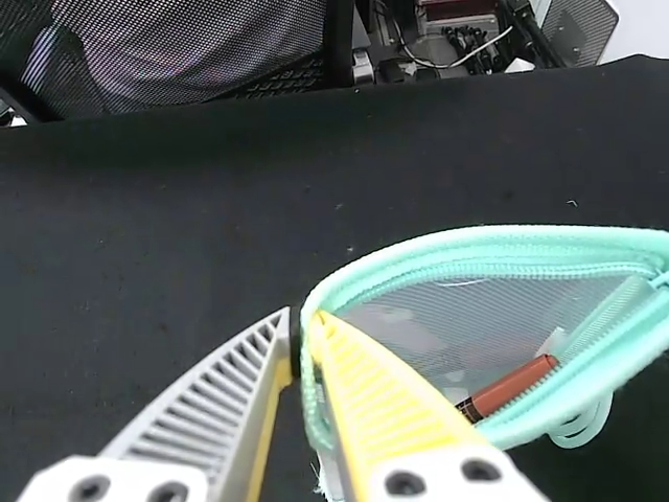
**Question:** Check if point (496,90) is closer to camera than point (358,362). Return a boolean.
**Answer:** false

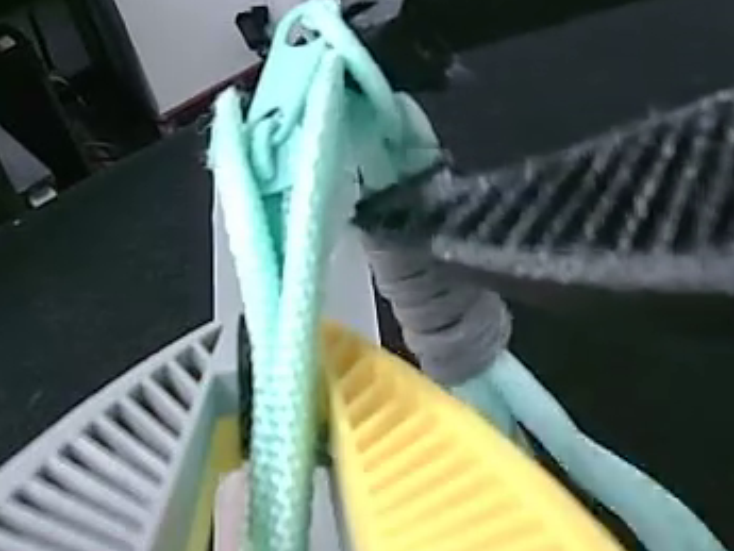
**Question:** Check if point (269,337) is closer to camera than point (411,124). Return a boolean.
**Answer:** true

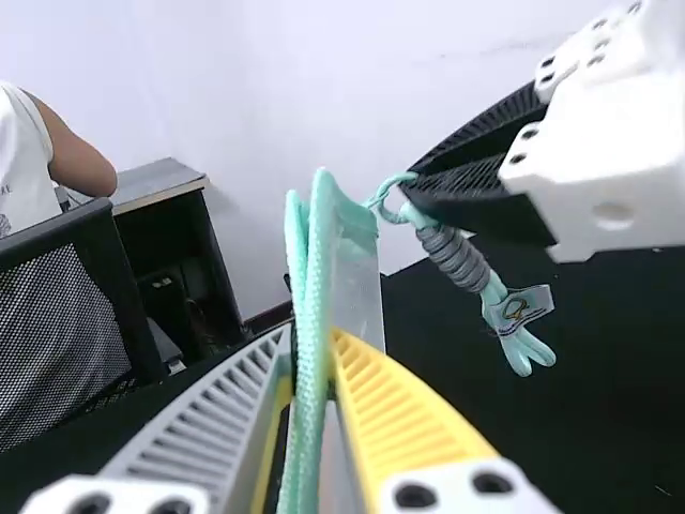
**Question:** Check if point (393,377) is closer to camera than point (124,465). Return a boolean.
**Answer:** false

